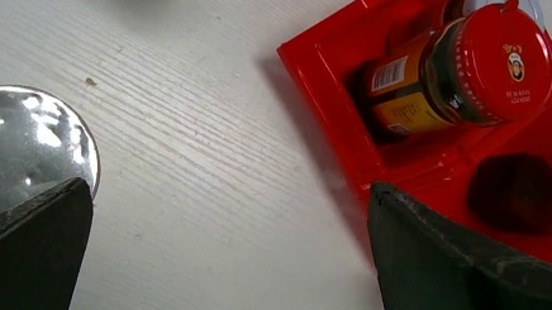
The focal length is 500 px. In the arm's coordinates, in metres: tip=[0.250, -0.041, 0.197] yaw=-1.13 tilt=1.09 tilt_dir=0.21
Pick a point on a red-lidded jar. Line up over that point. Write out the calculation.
Red-lidded jar: pixel (484, 70)
Going straight down, the gripper lands at: (125, 203)
Gap right in the image ≈ 0.157 m
Gap up in the image ≈ 0.066 m
Image right, in the arm's axes = (cos(yaw), sin(yaw)) = (cos(-1.13), sin(-1.13)) = (0.427, -0.904)
Image up, in the arm's axes = (-sin(yaw), cos(yaw)) = (0.904, 0.427)
Move = gap right · image right + gap up · image up = 0.157 · (0.427, -0.904) + 0.066 · (0.904, 0.427) = (0.127, -0.114) m
Target = tip + move = (0.250, -0.041) + (0.127, -0.114) = (0.377, -0.155) m
Distance to move = √(0.127² + (-0.114)²) = 0.171 m
Lined up before moving (within 0.02 m)? 0.171 ≥ 0.02, so no
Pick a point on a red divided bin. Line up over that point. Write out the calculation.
Red divided bin: pixel (433, 167)
Going straight down, the gripper lands at: (125, 203)
Gap right in the image ≈ 0.181 m
Gap up in the image ≈ 0.023 m
Image right, in the arm's axes = (cos(yaw), sin(yaw)) = (cos(-1.13), sin(-1.13)) = (0.427, -0.904)
Image up, in the arm's axes = (-sin(yaw), cos(yaw)) = (0.904, 0.427)
Move = gap right · image right + gap up · image up = 0.181 · (0.427, -0.904) + 0.023 · (0.904, 0.427) = (0.098, -0.154) m
Target = tip + move = (0.250, -0.041) + (0.098, -0.154) = (0.348, -0.195) m
Distance to move = √(0.098² + (-0.154)²) = 0.183 m
Lined up before moving (within 0.02 m)? 0.183 ≥ 0.02, so no
